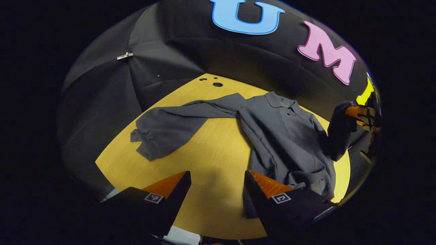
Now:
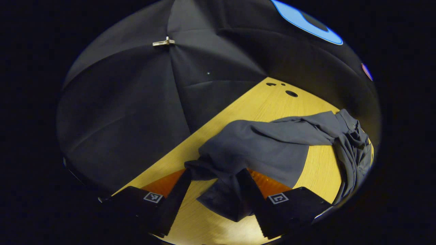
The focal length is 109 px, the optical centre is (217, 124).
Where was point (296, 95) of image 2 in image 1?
[221, 85]
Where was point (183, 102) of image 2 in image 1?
[141, 99]
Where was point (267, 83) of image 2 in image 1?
[200, 79]
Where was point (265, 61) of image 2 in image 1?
[201, 61]
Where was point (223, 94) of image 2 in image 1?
[170, 90]
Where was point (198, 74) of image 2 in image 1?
[150, 77]
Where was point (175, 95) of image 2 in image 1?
[134, 95]
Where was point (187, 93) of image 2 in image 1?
[143, 92]
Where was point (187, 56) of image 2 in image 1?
[142, 64]
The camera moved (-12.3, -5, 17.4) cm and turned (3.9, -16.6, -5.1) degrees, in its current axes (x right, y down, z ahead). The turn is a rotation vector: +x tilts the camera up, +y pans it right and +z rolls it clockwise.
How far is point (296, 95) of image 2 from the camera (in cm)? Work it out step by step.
Same point in image 1: (221, 85)
Lens distortion: too large to triangulate
Estimated depth ≈ 34.5 cm
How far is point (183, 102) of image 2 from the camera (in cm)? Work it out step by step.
Same point in image 1: (141, 99)
Lens distortion: too large to triangulate
Estimated depth ≈ 50.7 cm
